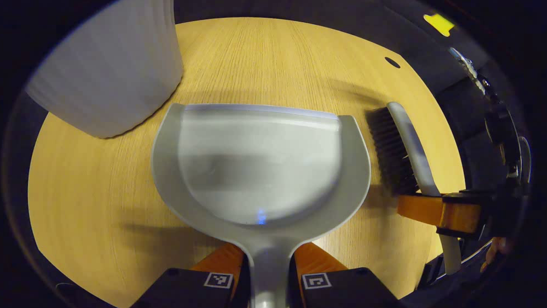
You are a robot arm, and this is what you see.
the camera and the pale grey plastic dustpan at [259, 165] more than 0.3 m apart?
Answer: no
